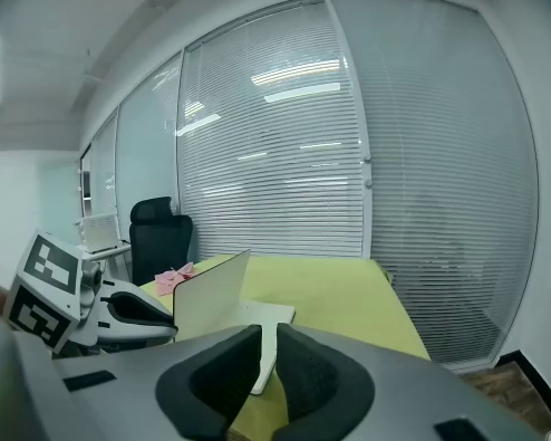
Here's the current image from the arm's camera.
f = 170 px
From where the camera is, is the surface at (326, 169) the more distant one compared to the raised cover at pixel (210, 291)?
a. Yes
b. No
a.
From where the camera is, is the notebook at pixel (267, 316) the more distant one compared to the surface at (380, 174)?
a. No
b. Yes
a.
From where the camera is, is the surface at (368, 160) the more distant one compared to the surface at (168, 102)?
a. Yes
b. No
b.
